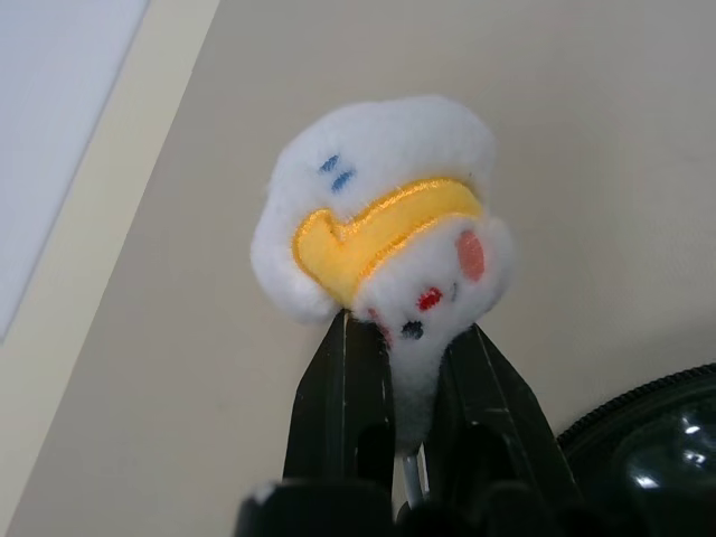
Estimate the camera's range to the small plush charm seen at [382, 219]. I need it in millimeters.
Looks like 73 millimeters.

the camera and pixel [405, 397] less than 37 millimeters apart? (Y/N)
N

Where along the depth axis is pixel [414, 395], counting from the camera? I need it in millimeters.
73 millimeters, roughly.

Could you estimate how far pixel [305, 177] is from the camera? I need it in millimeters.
I'd say 82 millimeters.

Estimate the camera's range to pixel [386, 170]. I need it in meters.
Estimated at 0.075 meters.

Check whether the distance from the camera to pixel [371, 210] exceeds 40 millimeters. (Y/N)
Y

